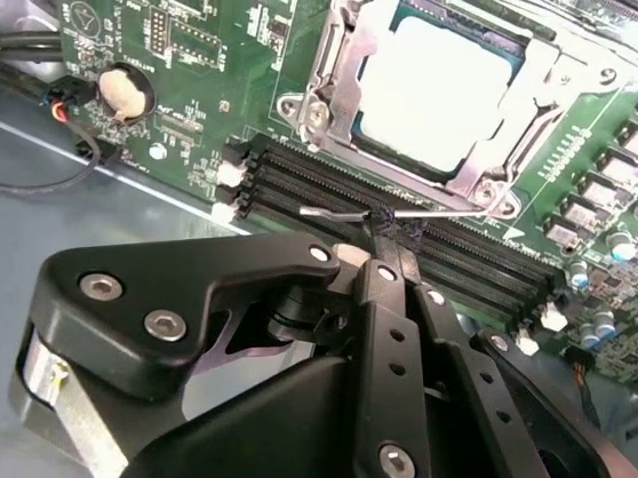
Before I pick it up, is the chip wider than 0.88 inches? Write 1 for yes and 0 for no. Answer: 1
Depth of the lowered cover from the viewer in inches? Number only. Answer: 6.0
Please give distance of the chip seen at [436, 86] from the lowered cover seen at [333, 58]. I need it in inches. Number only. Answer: 1.4
